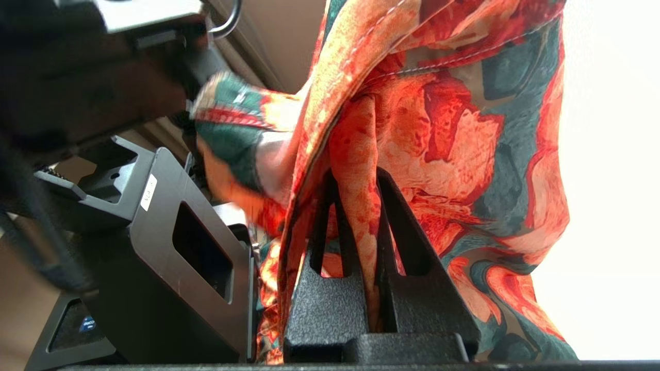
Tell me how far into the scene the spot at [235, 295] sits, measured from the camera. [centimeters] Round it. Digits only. 45
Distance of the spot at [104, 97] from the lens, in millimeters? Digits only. 150
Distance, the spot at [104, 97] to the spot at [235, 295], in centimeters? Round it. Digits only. 35
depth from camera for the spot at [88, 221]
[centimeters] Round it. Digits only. 27
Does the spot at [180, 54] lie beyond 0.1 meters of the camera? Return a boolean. True
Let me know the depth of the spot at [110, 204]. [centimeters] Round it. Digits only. 27
